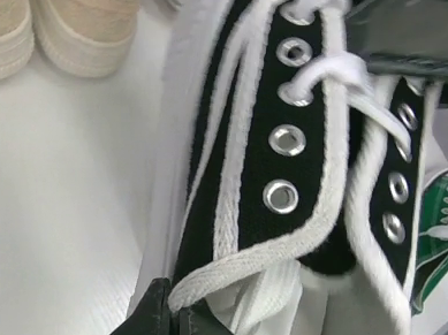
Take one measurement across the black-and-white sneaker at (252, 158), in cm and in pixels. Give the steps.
True size ≈ 8.4 cm
Opposite edges: (159, 145), (419, 181)
Apparent size = √((419 − 159)² + (181 − 145)²) = 262 px
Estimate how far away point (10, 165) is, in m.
0.368
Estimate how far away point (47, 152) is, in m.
0.382
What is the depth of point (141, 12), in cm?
45.1
